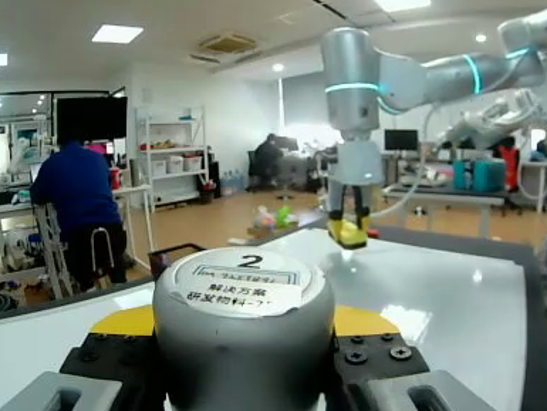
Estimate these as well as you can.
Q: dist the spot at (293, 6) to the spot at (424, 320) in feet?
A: 11.6
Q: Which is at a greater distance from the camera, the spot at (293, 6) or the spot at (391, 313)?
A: spot at (293, 6)
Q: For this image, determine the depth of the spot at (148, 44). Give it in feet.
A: 12.2
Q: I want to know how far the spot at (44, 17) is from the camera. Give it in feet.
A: 7.0
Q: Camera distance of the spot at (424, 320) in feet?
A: 1.2
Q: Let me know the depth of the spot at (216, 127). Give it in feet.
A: 18.0
